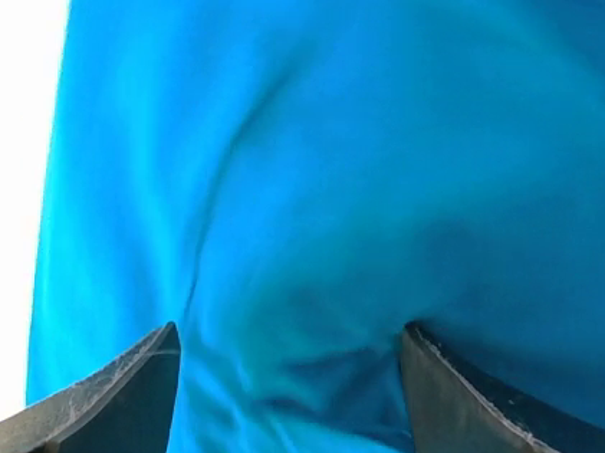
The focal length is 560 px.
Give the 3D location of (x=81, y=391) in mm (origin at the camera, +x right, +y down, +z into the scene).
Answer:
(-39, 29, 97)

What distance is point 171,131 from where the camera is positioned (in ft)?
0.505

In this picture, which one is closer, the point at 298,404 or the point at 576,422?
the point at 576,422

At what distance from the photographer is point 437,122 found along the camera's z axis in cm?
12.8

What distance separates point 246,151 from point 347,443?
8.0 centimetres

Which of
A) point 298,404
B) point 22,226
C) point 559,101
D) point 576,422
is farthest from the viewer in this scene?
point 22,226

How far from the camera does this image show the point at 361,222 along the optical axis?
0.444 feet

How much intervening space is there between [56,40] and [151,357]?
130 mm

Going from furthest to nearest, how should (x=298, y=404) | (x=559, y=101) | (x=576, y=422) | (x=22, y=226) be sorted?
(x=22, y=226), (x=298, y=404), (x=559, y=101), (x=576, y=422)

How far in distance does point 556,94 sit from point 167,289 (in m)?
0.112

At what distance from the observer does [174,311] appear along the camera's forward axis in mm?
161

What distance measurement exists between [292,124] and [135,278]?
69mm

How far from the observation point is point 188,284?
15.7 cm

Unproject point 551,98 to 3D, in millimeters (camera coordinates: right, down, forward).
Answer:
(53, -27, 121)

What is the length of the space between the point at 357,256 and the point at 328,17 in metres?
0.056

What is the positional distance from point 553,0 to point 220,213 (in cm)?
9.1

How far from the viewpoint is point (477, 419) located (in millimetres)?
87

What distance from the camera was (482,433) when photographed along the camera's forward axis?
0.281 ft

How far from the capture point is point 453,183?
0.422 feet

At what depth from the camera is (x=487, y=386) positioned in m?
0.100

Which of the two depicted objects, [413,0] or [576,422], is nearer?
[576,422]

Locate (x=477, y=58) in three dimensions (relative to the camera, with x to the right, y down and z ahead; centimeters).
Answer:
(3.8, -3.6, 12.4)

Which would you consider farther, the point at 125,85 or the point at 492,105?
the point at 125,85
